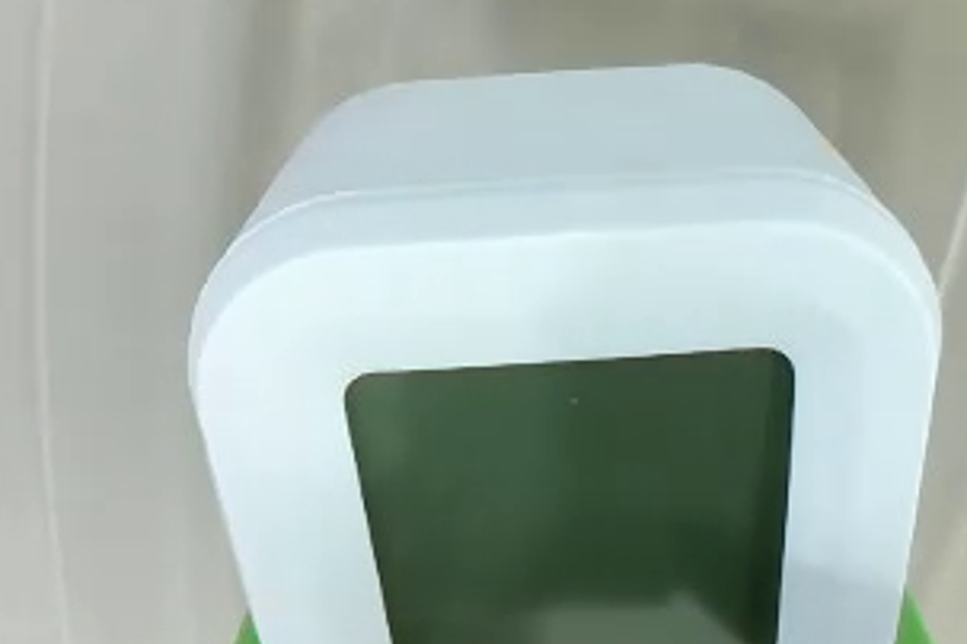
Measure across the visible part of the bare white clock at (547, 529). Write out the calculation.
Actual size ≈ 6.0 cm
Endpoints: (230, 535), (910, 524)
Apparent size = sqrt((910 - 230)^2 + (535 - 524)^2) = 680 px
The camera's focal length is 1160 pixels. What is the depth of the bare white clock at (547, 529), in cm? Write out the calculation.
Depth = focal length * actual size / apparent size = 1160 * 6.0 / 680 = 10.2 cm
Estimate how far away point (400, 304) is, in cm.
8.9
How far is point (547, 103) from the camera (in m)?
0.115
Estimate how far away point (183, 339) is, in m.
0.238
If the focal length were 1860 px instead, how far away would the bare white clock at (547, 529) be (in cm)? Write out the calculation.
Depth = focal length * actual size / apparent size = 1860 * 6.0 / 680 = 16.4 cm
